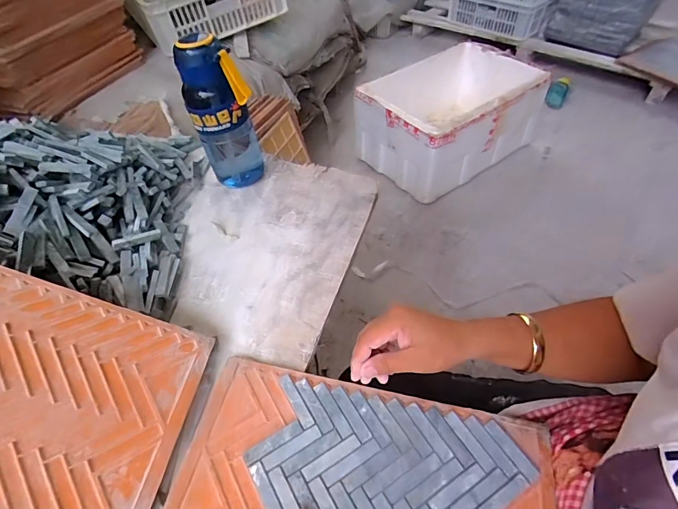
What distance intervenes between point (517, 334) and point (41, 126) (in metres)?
0.725

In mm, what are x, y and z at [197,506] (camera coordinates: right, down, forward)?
(-133, 238, 374)

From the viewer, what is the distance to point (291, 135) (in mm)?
1097

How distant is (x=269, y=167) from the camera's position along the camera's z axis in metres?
0.688

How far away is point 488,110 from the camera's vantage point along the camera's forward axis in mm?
1152

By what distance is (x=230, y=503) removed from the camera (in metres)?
0.378

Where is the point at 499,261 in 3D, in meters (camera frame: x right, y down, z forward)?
(0.439, 0.018, 1.084)

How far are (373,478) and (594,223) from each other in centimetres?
111.8

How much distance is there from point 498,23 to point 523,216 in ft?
3.650

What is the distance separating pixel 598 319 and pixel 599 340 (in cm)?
2.4

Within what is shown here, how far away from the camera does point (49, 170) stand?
523 mm

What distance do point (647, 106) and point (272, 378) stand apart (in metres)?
1.758

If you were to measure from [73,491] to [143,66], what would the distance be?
39.32 inches

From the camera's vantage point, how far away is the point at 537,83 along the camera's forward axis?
125.8 cm

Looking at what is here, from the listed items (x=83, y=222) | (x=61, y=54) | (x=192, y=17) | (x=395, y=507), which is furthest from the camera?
(x=192, y=17)

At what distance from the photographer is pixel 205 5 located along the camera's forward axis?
103.9 cm

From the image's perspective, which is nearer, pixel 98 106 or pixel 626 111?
pixel 98 106

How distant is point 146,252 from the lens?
1.740ft

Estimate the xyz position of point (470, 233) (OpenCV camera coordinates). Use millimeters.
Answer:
(384, -61, 1154)

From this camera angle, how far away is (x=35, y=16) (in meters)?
0.781

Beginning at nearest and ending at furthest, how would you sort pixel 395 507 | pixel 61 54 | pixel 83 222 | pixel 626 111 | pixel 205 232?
1. pixel 395 507
2. pixel 83 222
3. pixel 205 232
4. pixel 61 54
5. pixel 626 111

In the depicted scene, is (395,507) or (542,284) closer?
(395,507)

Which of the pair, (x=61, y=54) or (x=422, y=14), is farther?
(x=422, y=14)
